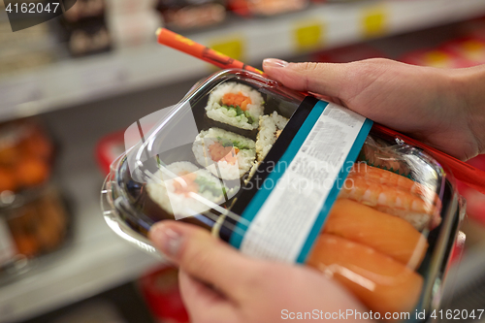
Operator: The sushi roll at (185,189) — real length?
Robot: 4.5 cm
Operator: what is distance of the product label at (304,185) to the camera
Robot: 24.5 cm
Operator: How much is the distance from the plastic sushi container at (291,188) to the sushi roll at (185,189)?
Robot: 5.8 cm
